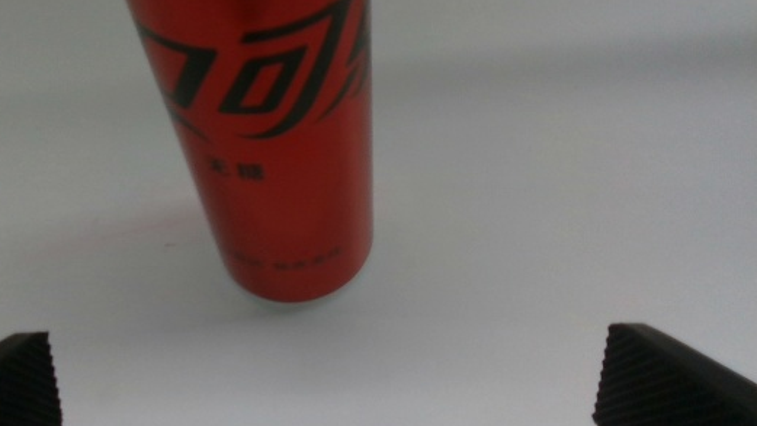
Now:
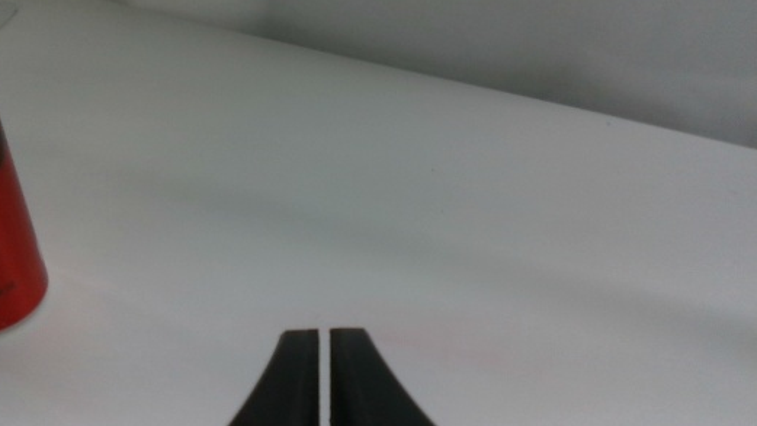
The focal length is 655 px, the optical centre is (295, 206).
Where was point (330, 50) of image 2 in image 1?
out of view
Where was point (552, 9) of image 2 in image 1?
out of view
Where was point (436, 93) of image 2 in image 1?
out of view
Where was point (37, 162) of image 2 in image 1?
out of view
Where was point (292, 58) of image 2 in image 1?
out of view
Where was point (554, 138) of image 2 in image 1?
out of view
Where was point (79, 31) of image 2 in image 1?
out of view
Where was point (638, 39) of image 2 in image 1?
out of view
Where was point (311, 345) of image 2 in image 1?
on the gripper
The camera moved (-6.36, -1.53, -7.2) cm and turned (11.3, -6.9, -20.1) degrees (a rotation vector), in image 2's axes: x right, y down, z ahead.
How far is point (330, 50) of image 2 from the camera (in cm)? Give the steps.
In image 1: out of view, so can't triangulate
Depth by eye ≈ 57.4 cm
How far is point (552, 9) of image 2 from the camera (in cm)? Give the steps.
In image 1: out of view, so can't triangulate
Depth by eye ≈ 49.8 cm
